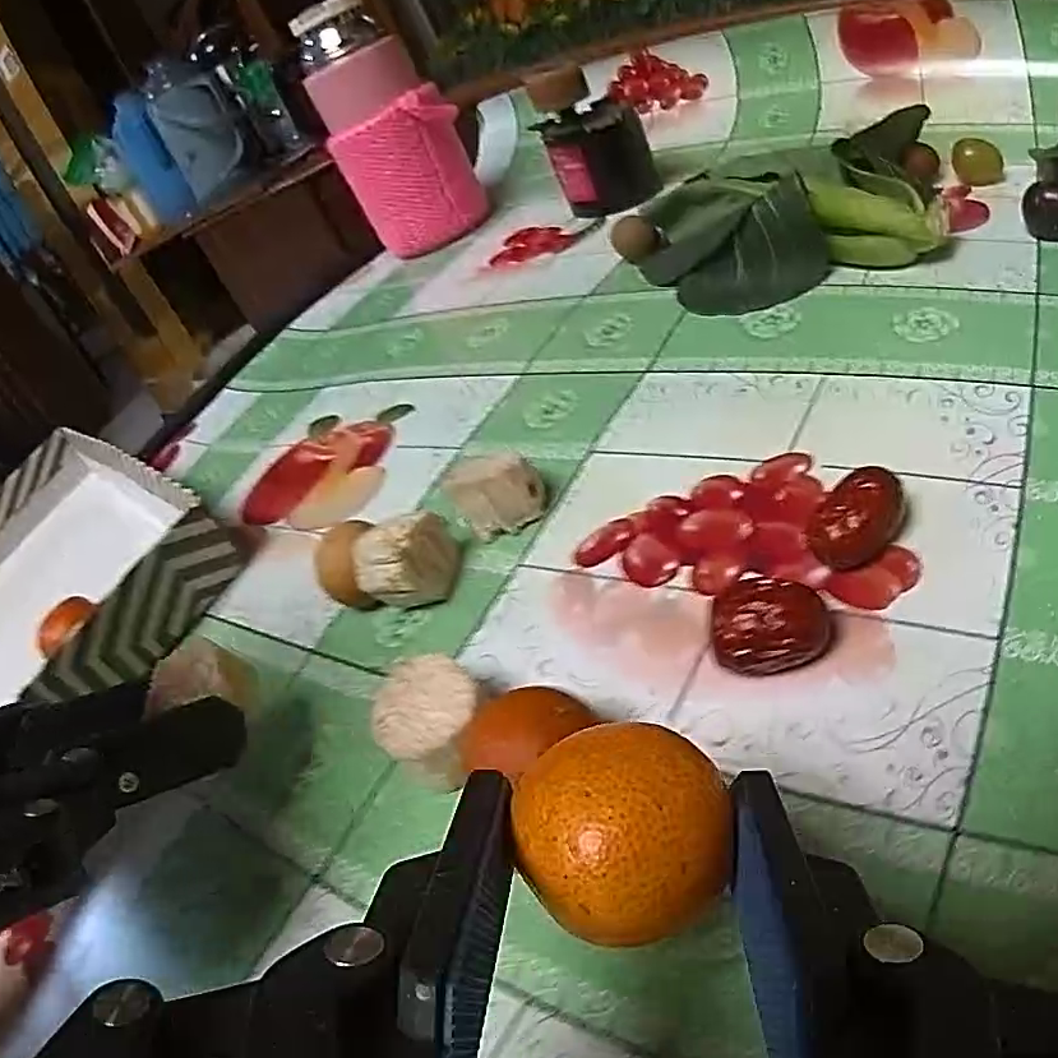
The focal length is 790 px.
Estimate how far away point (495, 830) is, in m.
0.105
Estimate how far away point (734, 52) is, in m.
0.432
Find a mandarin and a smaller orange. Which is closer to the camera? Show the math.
Mandarin: at (623, 816), depth ≈ 10.3 cm
Smaller orange: at (517, 724), depth ≈ 15.7 cm
Compare the depths: 10.3 < 15.7
Closer: mandarin
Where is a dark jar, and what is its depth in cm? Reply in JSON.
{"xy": [601, 158], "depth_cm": 38.6}
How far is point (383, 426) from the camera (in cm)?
32.6
